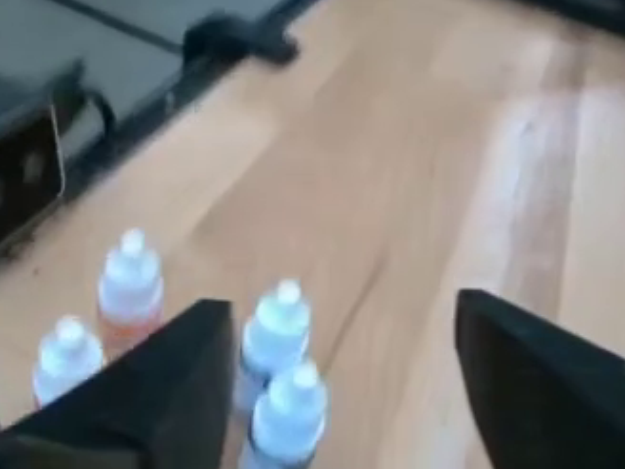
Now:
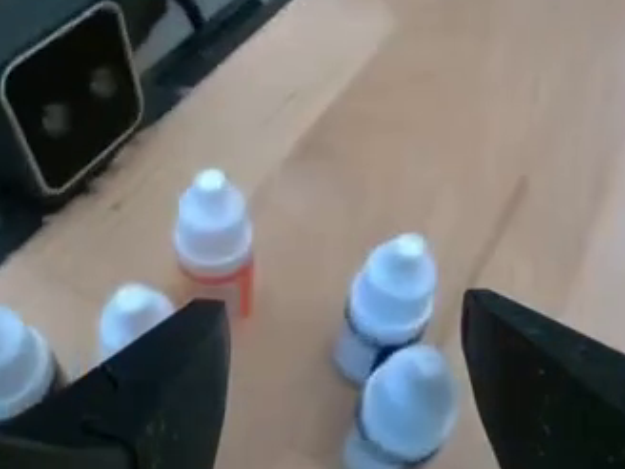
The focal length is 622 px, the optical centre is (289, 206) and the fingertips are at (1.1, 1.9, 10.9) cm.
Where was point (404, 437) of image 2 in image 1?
[291, 447]
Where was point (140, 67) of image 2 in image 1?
[64, 154]
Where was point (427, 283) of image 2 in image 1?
[304, 322]
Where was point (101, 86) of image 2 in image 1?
[32, 169]
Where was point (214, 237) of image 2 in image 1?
[133, 294]
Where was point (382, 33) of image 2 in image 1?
[269, 134]
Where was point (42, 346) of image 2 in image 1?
out of view
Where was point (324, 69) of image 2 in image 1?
[221, 161]
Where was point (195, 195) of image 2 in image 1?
[117, 257]
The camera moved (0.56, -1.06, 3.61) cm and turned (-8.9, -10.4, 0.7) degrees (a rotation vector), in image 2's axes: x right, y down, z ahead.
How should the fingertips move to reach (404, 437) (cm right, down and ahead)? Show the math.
Same point in image 1: (291, 447)
Lens distortion: small
Without the rotation = (291, 447) rotated by (8.9, 10.4, -0.7) degrees = (405, 344)
Shift in y = 344 - 437 = -93 px
Pixels from centre = 344 - 206 = 138 px
Depth = (focal length · move down - pixels from centre · move ahead) / shift = (622 · (-1.06) - 138 · 3.61) / (-93) = (-659.32 - 498.18) / (-93) = -1157.5 / (-93) = 12.4 cm
Right of the camera = (x - centre x) · depth / focal length = (404 - 289) · 12.4 / 622 = 2.3 cm
Down from the camera = (y - centre y) · depth / focal length = (437 - 206) · 12.4 / 622 = 4.6 cm
From the fingertips = (right, down, depth) - fingertips = (2.3, 4.6, 12.4) - (1.1, 1.9, 10.9) = (1.2, 2.7, 1.5) cm
Between the fingers? no
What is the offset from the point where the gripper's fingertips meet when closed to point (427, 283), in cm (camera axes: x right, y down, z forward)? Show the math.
Same point in image 1: (304, 322)
Lens distortion: small
Without the rotation = (304, 322) rotated by (8.9, 10.4, -0.7) degrees = (419, 224)
Shift in y = 224 - 283 = -59 px
Pixels from centre = 224 - 206 = 18 px
Depth = (focal length · move down - pixels from centre · move ahead) / shift = (622 · (-1.06) - 18 · 3.61) / (-59) = (-659.32 - 64.98) / (-59) = -724.3 / (-59) = 12.3 cm
Right of the camera = (x - centre x) · depth / focal length = (427 - 289) · 12.3 / 622 = 2.7 cm
Down from the camera = (y - centre y) · depth / focal length = (283 - 206) · 12.3 / 622 = 1.5 cm
From the fingertips = (right, down, depth) - fingertips = (2.7, 1.5, 12.3) - (1.1, 1.9, 10.9) = (1.6, -0.4, 1.4) cm
Between the fingers? maybe
